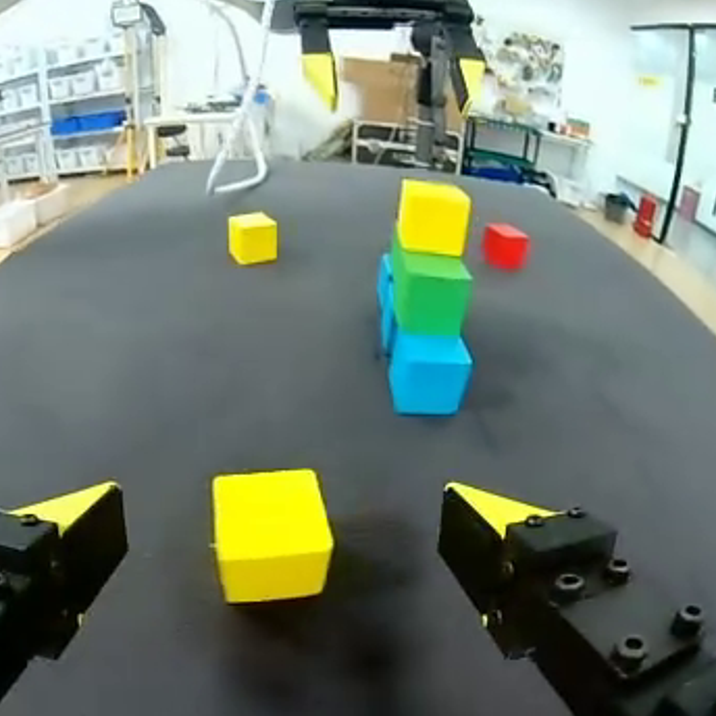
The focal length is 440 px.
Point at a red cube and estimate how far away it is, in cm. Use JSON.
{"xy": [504, 242], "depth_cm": 33.9}
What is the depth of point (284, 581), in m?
0.10
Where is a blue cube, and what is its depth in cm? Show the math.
Location: (431, 367)
Opposite edges: (425, 414), (434, 337)
Apparent span = √((434 - 425)² + (414 - 337)²) = 78 px
Physical span ≈ 3.5 cm
Depth = focal length × physical span / apparent span = 440 × 3.5 / 78 = 19.7 cm
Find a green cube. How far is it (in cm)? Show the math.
Location: (436, 284)
Opposite edges: (431, 254), (431, 334)
Apparent span = 334 - 254 = 80 px
Physical span ≈ 3.7 cm
Depth = focal length × physical span / apparent span = 440 × 3.7 / 80 = 20.4 cm
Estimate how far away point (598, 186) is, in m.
3.84
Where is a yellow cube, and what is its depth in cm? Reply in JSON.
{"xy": [273, 529], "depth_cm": 10.4}
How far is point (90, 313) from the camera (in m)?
0.27
